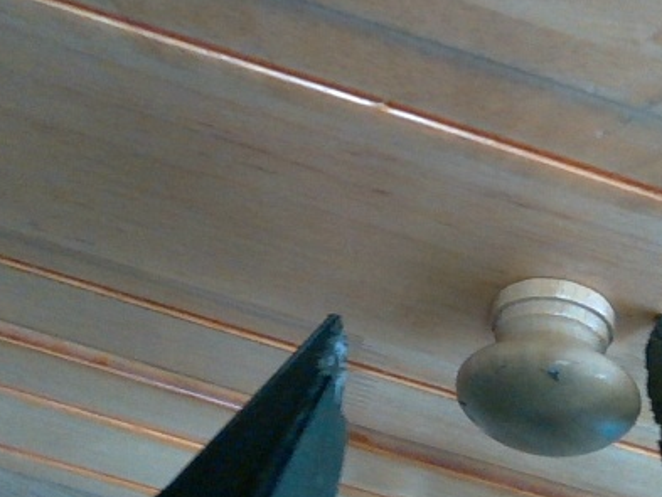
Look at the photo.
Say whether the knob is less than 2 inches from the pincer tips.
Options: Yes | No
Yes
